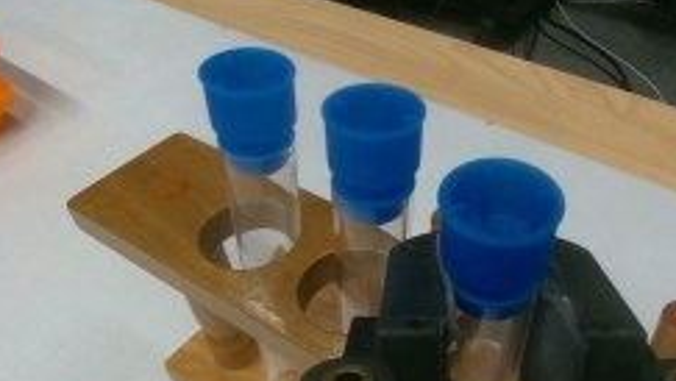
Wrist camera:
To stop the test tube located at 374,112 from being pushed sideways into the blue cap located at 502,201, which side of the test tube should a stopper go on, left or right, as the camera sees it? Right.
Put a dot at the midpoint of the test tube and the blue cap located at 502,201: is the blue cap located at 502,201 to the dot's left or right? Right.
